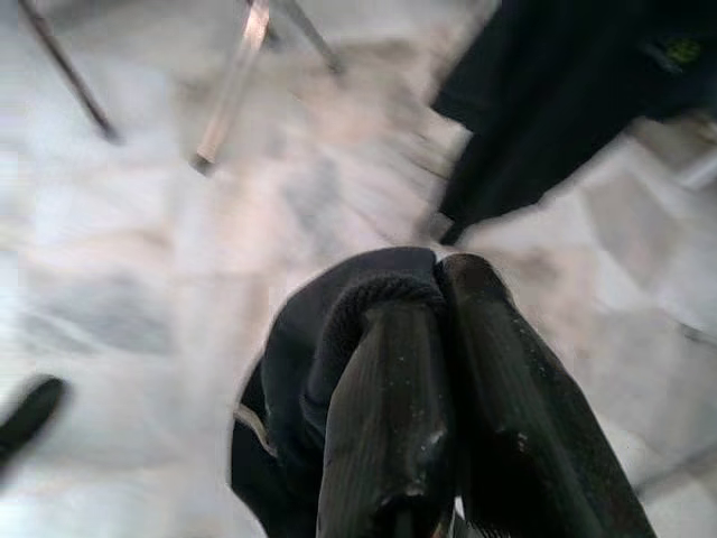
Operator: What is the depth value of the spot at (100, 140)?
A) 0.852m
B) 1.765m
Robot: A
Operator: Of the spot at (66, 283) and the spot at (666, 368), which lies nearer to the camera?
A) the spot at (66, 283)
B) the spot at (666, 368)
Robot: A
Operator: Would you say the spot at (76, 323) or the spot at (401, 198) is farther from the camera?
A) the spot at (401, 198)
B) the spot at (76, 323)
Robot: A
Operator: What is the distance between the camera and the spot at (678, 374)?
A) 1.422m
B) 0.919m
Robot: B
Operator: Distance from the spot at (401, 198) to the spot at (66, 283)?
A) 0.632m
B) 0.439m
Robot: A
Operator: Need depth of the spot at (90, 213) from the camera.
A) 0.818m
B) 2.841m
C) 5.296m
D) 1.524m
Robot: A
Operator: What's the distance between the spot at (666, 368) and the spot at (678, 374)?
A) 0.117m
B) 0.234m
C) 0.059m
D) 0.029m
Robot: D
